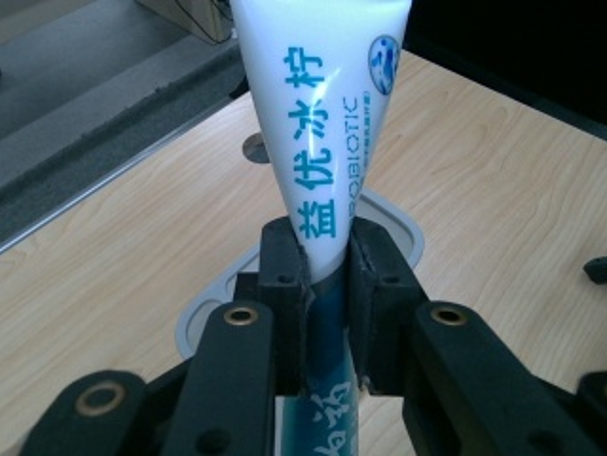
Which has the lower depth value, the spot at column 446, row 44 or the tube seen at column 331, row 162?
tube seen at column 331, row 162
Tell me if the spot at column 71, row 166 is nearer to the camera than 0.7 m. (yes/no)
No.
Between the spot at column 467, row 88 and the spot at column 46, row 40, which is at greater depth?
spot at column 46, row 40
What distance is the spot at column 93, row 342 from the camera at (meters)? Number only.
0.326
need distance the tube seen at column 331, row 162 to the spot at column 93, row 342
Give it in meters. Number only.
0.318
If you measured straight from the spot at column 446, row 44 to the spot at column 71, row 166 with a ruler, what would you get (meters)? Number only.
1.284
